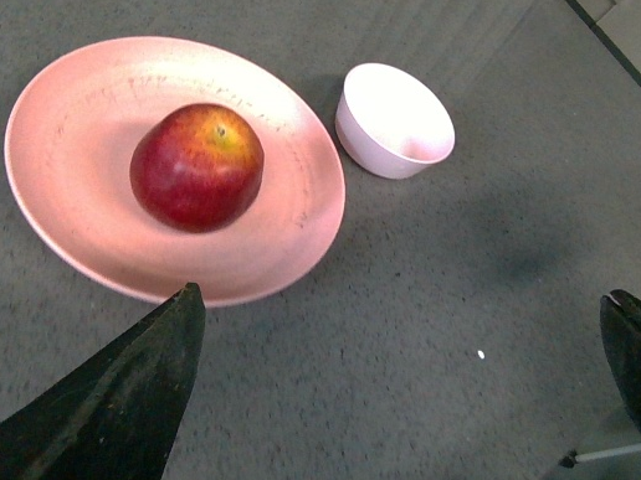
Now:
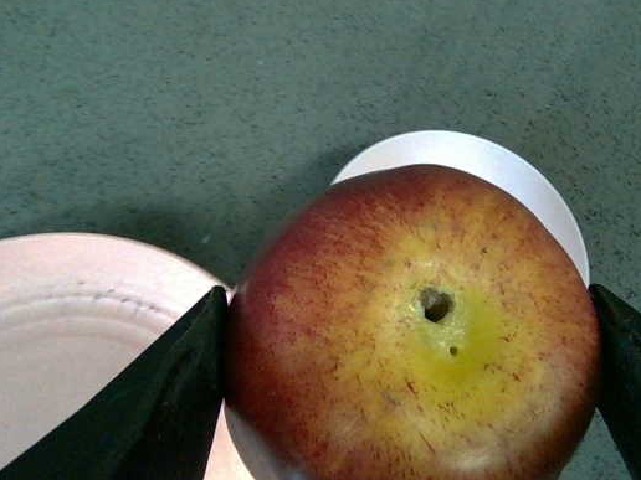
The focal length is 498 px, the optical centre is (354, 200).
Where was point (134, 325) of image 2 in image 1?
[239, 108]
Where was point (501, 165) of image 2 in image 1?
[424, 93]
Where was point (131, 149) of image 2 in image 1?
[227, 33]
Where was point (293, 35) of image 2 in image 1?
[312, 12]
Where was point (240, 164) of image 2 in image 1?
[286, 61]
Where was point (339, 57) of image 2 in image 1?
[337, 32]
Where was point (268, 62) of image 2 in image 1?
[299, 20]
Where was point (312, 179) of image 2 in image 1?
[324, 80]
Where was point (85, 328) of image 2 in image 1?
[212, 101]
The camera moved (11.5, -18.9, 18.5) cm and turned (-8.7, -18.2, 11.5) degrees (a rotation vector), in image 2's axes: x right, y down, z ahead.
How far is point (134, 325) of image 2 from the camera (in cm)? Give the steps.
Match in image 1: (239, 108)
Lens distortion: small
Without the rotation = (239, 108) rotated by (8.7, 18.2, -11.5) degrees = (373, 40)
Parallax in y = 40 - 325 = -285 px
Pixels from centre = 40 - 200 = -160 px
Depth = (focal length · move down - pixels from centre · move ahead) / parallax = (498 · (-18.9) - (-160) · 18.5) / (-285) = (-9412.2 - (-2960)) / (-285) = -6452.2 / (-285) = 22.6 cm
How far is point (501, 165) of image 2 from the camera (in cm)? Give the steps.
Match in image 1: (424, 93)
Lens distortion: small
Without the rotation = (424, 93) rotated by (8.7, 18.2, -11.5) degrees = (571, -36)
Parallax in y = -36 - 165 = -201 px
Pixels from centre = -36 - 200 = -236 px
Depth = (focal length · move down - pixels from centre · move ahead) / parallax = (498 · (-18.9) - (-236) · 18.5) / (-201) = (-9412.2 - (-4366)) / (-201) = -5046.2 / (-201) = 25.1 cm
